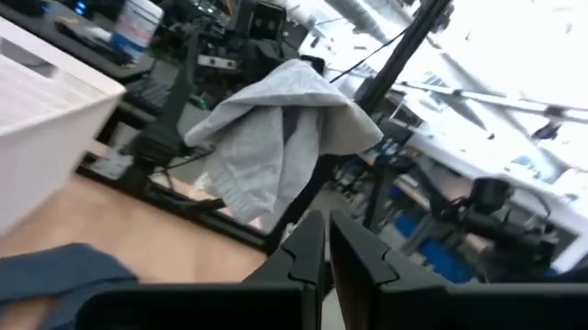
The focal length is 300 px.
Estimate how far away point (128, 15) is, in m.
0.98
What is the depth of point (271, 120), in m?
0.28
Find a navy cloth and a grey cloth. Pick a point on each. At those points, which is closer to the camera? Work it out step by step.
Navy cloth: pixel (70, 271), depth ≈ 38.5 cm
Grey cloth: pixel (288, 120), depth ≈ 29.7 cm
Compare the depths: 29.7 < 38.5
Closer to the camera: grey cloth
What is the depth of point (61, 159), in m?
0.42
